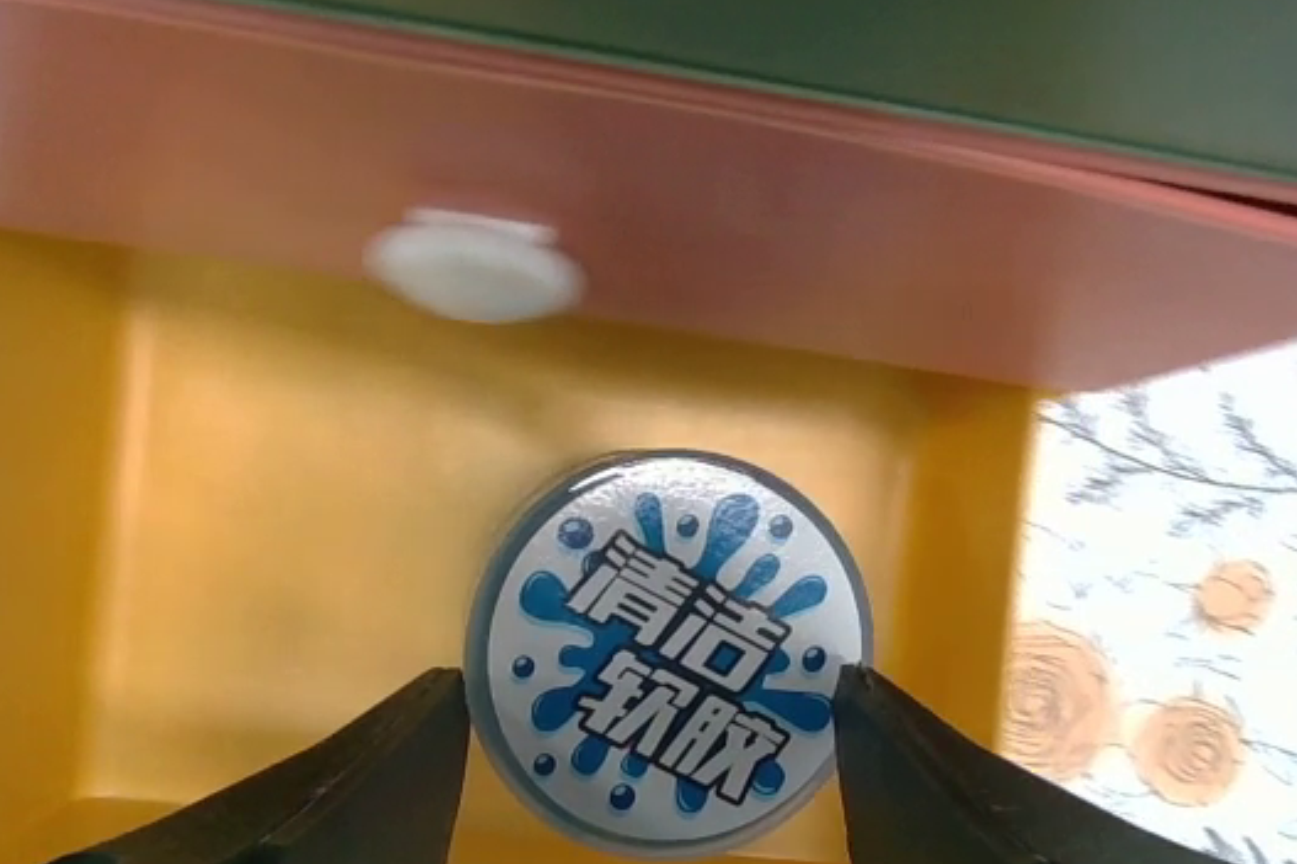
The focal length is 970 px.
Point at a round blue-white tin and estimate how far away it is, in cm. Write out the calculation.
Pixel: (670, 611)
Edge pixels: (601, 848), (726, 458)
Size in the image = sqrt((726 - 601)**2 + (848 - 458)**2) = 410 px
Actual size ~ 5.9 cm
Depth = focal length * actual size / size in the image = 970 * 5.9 / 410 = 14.0 cm
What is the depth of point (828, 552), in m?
0.14
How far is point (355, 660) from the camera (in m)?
0.22
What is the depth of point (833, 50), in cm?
7.2
